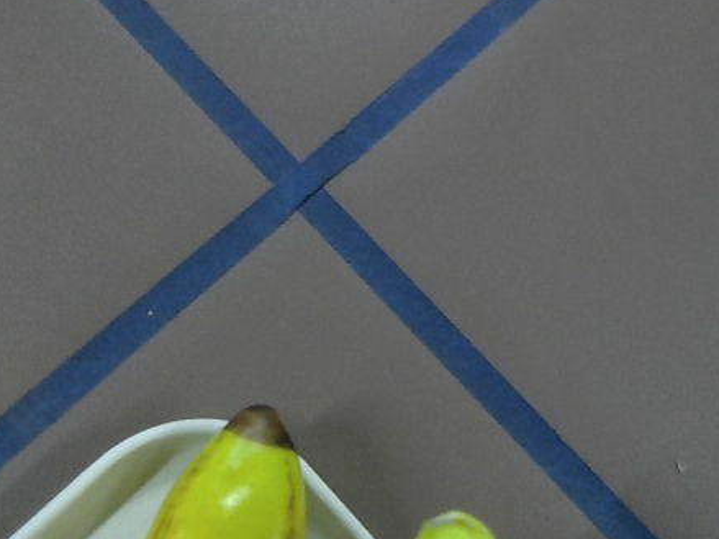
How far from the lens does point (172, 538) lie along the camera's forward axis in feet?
0.51

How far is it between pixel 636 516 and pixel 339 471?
3.14 inches

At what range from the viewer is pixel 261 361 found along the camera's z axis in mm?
201

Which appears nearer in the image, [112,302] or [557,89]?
[112,302]

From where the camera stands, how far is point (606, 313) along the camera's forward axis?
213 millimetres

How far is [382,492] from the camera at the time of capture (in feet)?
0.65

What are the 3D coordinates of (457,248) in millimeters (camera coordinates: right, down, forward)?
(28, -6, 212)

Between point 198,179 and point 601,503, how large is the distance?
5.46 inches

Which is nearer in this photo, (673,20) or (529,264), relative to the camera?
(529,264)

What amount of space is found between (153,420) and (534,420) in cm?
10.0

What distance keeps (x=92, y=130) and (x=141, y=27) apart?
0.03m

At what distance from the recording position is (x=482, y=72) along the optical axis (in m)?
0.22

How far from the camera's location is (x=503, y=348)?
0.681 ft

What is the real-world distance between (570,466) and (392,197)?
87 mm

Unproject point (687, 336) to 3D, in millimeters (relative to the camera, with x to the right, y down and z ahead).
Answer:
(93, 19, 213)

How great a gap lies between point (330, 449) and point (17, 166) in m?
0.11

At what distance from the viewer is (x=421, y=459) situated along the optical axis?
0.20 metres

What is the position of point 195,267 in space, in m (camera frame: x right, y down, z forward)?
(-0.044, 0.000, 0.204)

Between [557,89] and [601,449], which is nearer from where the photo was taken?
[601,449]

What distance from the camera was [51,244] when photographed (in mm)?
202

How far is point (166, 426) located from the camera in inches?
7.22
